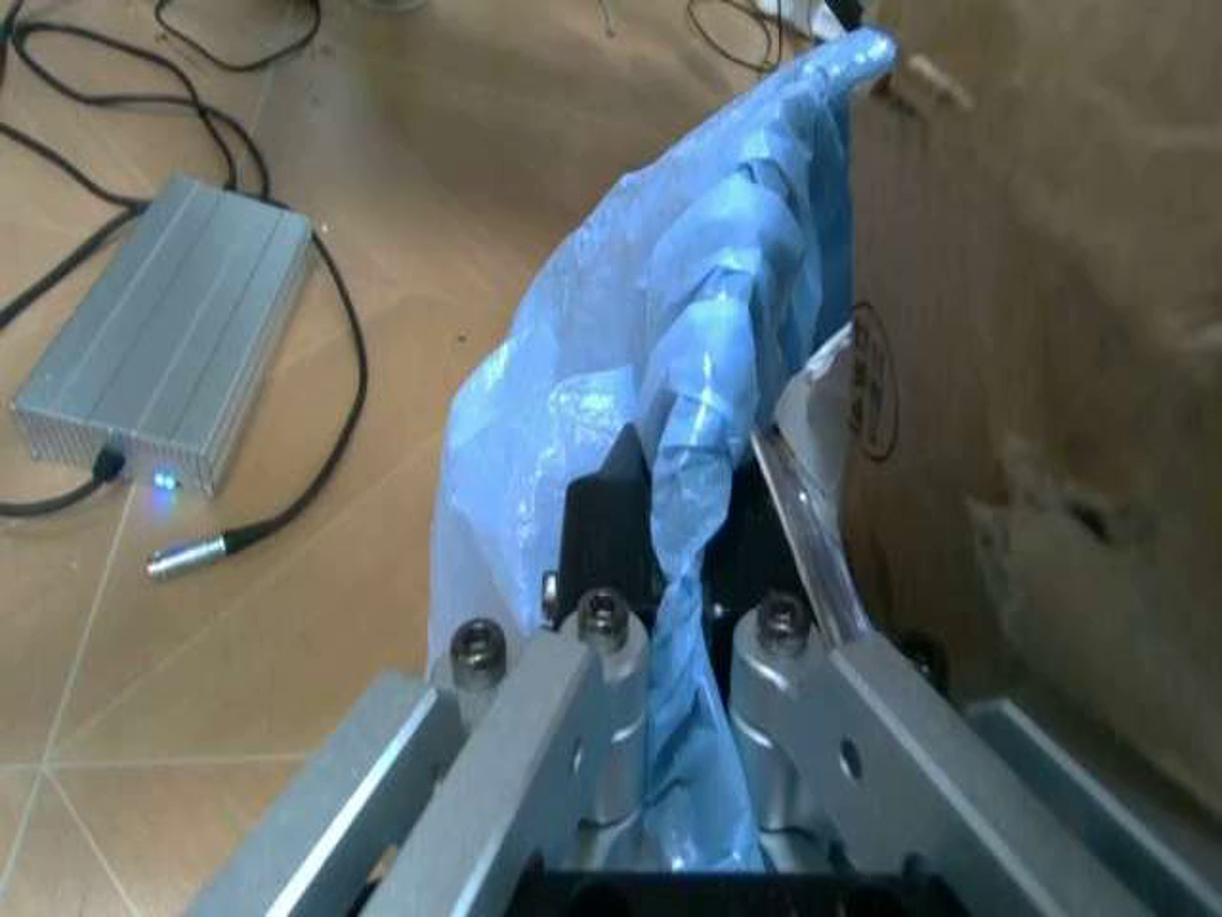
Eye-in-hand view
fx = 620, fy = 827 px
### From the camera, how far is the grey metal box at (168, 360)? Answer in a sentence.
Measured from the camera, the grey metal box at (168, 360) is 0.511 m away.

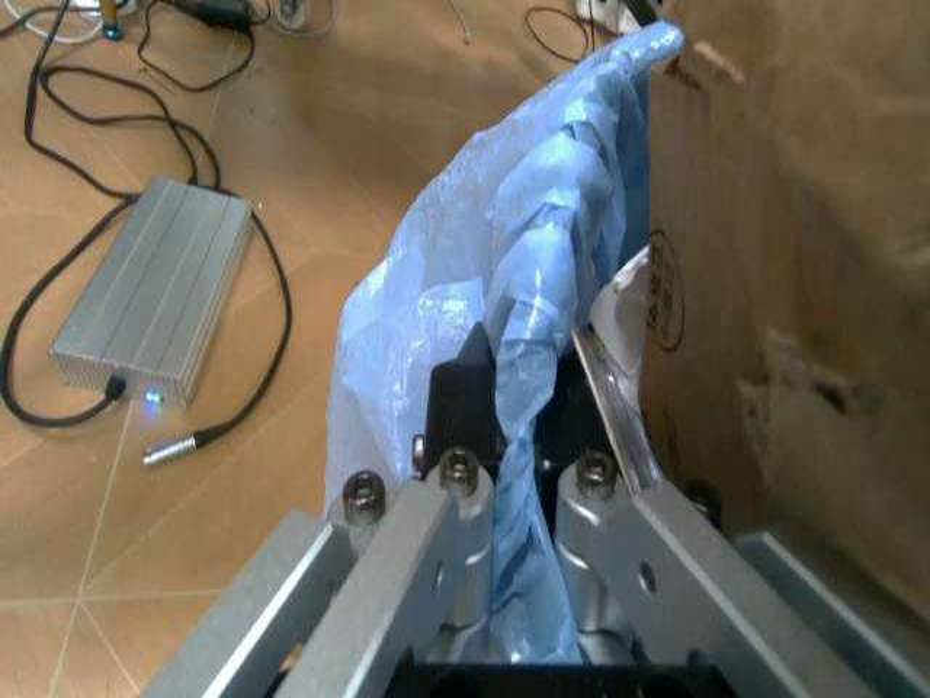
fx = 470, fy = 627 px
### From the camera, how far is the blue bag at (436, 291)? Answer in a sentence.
Measured from the camera, the blue bag at (436, 291) is 0.147 m away.

